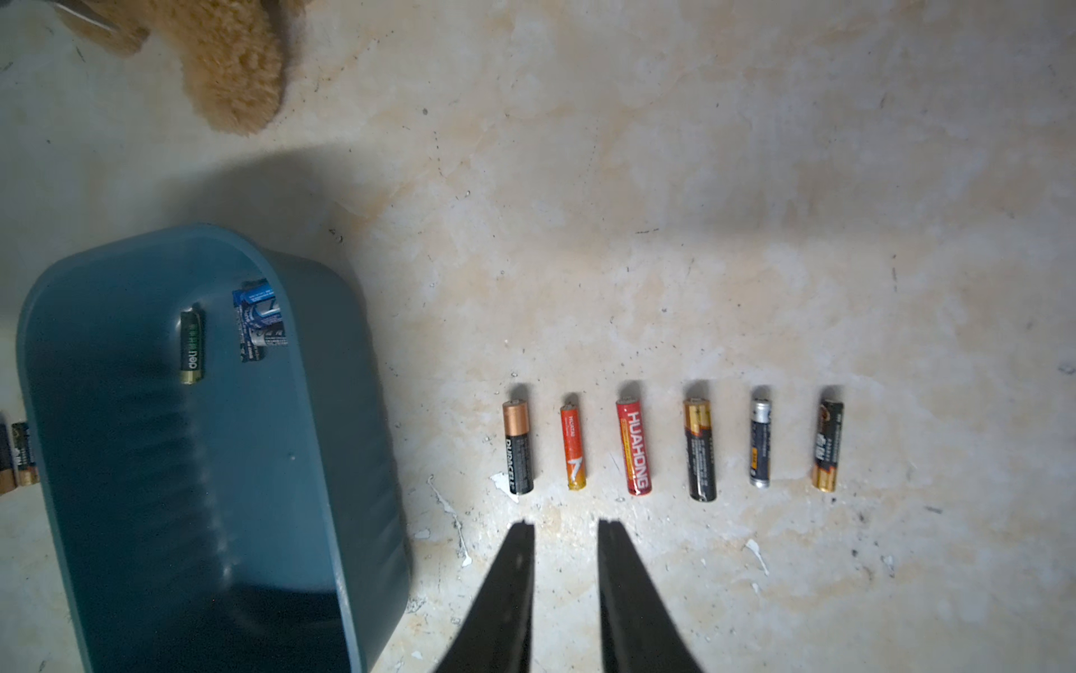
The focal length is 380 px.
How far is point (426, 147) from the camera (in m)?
0.22
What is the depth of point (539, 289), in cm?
21.6
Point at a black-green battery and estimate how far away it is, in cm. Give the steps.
Location: (192, 326)
Edges: (191, 309), (191, 383)
Size in the image = 383 - 309 = 74 px
Physical size ≈ 4.5 cm
Depth = focal length · physical size / size in the image = 380 · 4.5 / 74 = 23.1 cm
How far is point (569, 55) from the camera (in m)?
0.21
